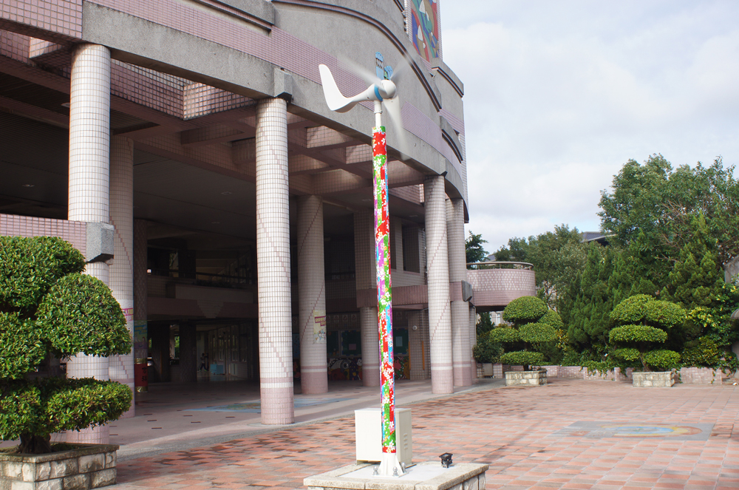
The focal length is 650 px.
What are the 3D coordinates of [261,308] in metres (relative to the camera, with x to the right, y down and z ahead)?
(-2.05, 1.21, 12.43)

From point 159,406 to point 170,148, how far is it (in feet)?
22.4

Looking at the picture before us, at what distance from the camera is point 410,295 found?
21828 millimetres

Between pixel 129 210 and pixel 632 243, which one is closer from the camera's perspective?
pixel 129 210

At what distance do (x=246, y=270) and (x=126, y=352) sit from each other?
2393 cm

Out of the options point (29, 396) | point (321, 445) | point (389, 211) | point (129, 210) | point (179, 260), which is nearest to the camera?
point (29, 396)

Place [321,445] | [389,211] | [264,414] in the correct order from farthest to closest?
1. [389,211]
2. [264,414]
3. [321,445]

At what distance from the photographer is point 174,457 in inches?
360

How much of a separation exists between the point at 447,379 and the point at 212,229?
42.1ft

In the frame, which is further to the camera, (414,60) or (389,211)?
(389,211)

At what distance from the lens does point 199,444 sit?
1023 centimetres

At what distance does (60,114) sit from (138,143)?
2.04 m

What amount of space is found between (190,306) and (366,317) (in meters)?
7.03

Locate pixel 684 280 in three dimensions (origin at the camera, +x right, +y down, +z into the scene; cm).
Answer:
(1091, 123, 2253)

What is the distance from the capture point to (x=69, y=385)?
704cm

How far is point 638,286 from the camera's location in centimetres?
2408

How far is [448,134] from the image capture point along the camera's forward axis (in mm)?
21875

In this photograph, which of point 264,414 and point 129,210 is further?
point 129,210

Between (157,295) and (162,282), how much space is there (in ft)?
1.81

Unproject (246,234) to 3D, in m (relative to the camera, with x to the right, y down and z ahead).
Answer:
(-5.34, -0.45, 28.25)

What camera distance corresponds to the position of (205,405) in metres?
17.3

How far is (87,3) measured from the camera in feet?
33.1

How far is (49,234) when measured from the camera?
359 inches
